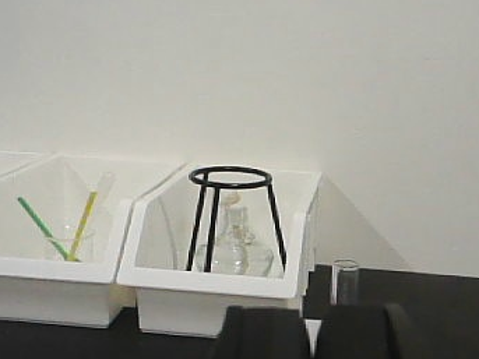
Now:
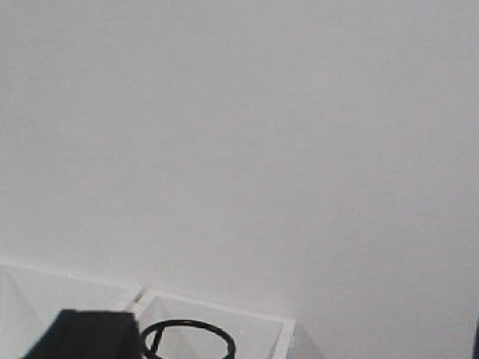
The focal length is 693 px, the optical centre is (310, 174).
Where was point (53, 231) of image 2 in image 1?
[101, 121]
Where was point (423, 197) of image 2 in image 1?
[419, 43]
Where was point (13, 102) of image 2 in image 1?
[53, 9]
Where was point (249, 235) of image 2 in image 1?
[271, 100]
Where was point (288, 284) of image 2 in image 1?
[310, 140]
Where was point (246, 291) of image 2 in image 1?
[275, 152]
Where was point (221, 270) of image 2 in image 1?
[250, 136]
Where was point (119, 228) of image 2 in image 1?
[157, 110]
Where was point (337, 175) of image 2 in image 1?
[341, 34]
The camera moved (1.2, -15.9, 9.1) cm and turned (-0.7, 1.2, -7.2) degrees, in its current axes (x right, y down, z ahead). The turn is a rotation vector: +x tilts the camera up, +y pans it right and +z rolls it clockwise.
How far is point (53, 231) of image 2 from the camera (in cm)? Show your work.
Match in image 1: (101, 121)
Lens distortion: small
With the camera's turn undone = (101, 121) rotated by (0.7, -1.2, 7.2) degrees = (94, 85)
Shift in y = 85 - 231 = -146 px
Pixels from centre = 85 - 174 = -89 px
Depth = (focal length * move down - pixels from centre * move ahead) / shift = (693 * (-15.9) - (-89) * 9.1) / (-146) = (-11018.7 - (-809.9)) / (-146) = -10208.8 / (-146) = 69.9 cm
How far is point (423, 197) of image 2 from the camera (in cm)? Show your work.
Match in image 1: (419, 43)
Lens distortion: small
With the camera's turn undone = (419, 43) rotated by (0.7, -1.2, 7.2) degrees = (420, 48)
Shift in y = 48 - 197 = -149 px
Pixels from centre = 48 - 174 = -126 px
Depth = (focal length * move down - pixels from centre * move ahead) / shift = (693 * (-15.9) - (-126) * 9.1) / (-149) = (-11018.7 - (-1146.6)) / (-149) = -9872.1 / (-149) = 66.3 cm
